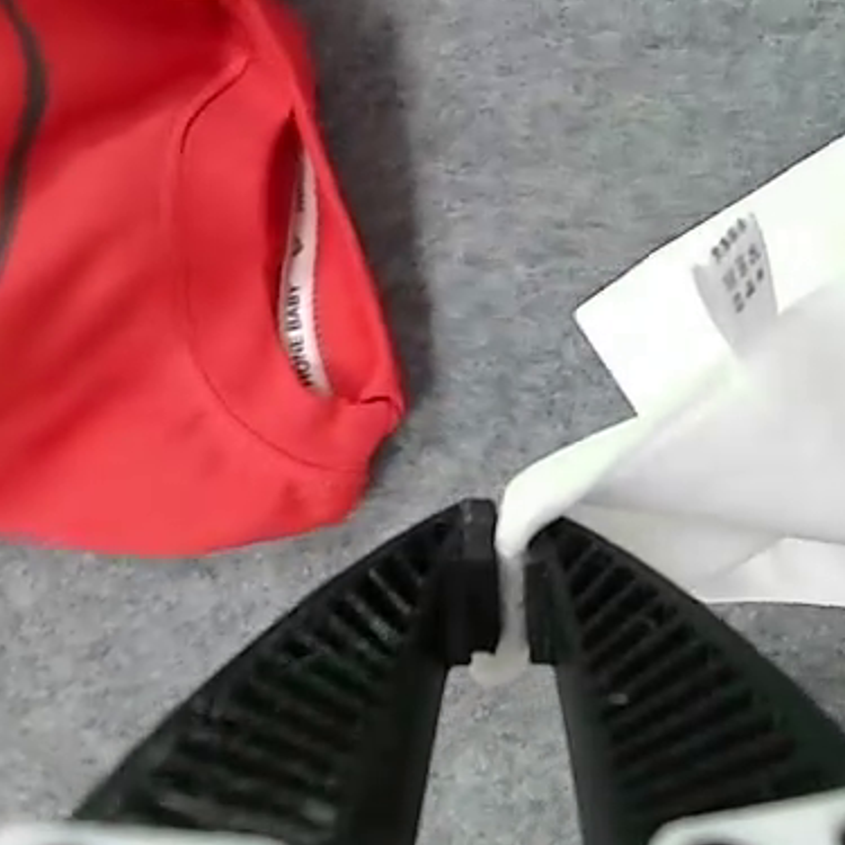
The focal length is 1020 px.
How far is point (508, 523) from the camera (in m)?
0.131
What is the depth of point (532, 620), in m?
0.122
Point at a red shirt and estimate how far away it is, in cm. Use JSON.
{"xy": [109, 359], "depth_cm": 25.1}
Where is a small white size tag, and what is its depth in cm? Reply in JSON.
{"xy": [298, 273], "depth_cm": 26.3}
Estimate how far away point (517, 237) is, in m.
0.273
